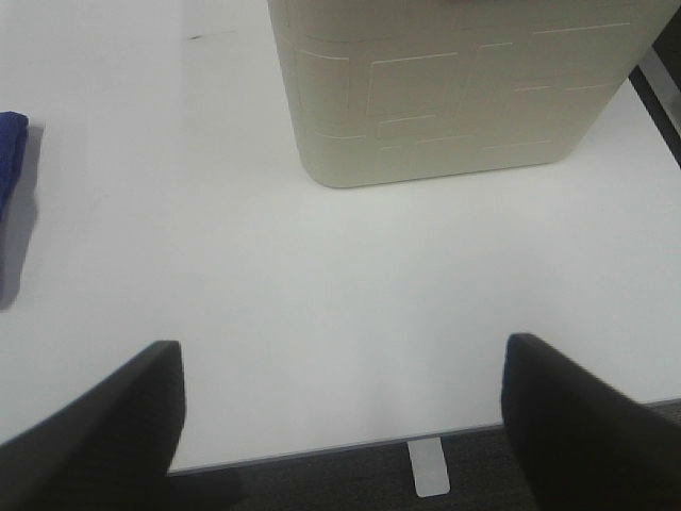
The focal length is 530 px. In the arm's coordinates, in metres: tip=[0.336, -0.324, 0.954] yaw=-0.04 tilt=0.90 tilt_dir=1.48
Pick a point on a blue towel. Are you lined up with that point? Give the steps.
Blue towel: at (13, 122)
Going straight down, the gripper lands at: (308, 485)
Error right in the image ≈ -0.220 m
Error up in the image ≈ 0.235 m
Image right, in the arm's axes = (cos(yaw), sin(yaw)) = (cos(-0.04), sin(-0.04)) = (0.999, -0.040)
Image up, in the arm's axes = (-sin(yaw), cos(yaw)) = (0.040, 0.999)
Move = error right × image right + error up × image up = -0.220 × (0.999, -0.040) + 0.235 × (0.040, 0.999) = (-0.210, 0.244) m
Target = tip + move = (0.336, -0.324) + (-0.210, 0.244) = (0.126, -0.080) m
Distance to move = √((-0.210)² + 0.244²) = 0.322 m
Lined up (within 0.02 m)? 0.322 ≥ 0.02, so no
